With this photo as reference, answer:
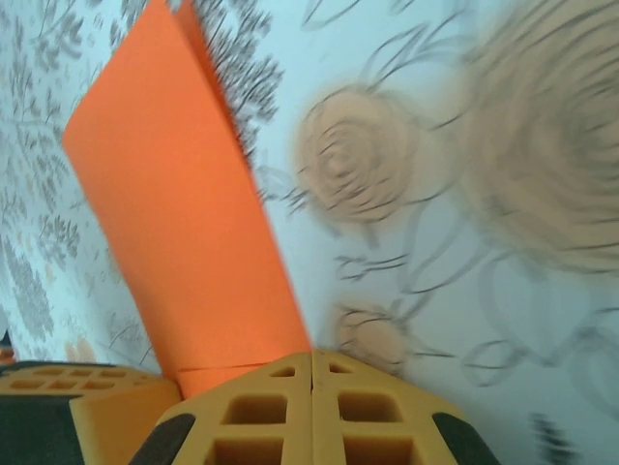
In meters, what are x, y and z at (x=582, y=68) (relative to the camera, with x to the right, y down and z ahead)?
(0.035, -0.021, 0.048)

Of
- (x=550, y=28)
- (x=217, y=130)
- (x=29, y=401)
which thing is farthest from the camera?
(x=29, y=401)

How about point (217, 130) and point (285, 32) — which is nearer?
point (285, 32)

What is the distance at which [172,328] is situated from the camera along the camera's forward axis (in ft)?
0.478

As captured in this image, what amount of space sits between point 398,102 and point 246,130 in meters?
0.042

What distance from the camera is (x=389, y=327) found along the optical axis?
3.05 inches

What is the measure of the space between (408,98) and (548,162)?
24mm

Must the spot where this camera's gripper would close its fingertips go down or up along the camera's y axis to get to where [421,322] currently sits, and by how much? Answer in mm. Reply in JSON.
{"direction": "up", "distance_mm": 17}

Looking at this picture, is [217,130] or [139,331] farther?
[139,331]

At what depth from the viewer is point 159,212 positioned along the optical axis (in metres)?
0.132

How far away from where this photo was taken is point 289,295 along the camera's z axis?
0.316 ft

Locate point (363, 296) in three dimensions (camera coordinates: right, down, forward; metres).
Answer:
(0.011, 0.014, 0.080)

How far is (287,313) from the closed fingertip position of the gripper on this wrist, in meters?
0.015

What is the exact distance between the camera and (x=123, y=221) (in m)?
0.154

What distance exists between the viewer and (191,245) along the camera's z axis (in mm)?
123

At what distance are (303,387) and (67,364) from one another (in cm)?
14.3

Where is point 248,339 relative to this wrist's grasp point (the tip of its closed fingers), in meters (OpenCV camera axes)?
(-0.019, -0.002, 0.019)

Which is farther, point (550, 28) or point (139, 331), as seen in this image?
point (139, 331)

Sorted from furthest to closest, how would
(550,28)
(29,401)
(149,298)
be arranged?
(149,298) > (29,401) > (550,28)

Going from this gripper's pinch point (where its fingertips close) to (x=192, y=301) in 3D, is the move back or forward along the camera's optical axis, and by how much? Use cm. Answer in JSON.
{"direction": "forward", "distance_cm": 3.7}

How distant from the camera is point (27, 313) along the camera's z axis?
372mm

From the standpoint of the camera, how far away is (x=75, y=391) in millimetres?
132

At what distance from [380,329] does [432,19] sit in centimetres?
5.7

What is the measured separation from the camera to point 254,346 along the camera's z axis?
0.111m

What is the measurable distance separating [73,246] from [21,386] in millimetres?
94

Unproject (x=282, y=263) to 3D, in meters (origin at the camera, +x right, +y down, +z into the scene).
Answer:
(-0.007, 0.008, 0.095)

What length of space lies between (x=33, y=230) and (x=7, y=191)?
0.067m
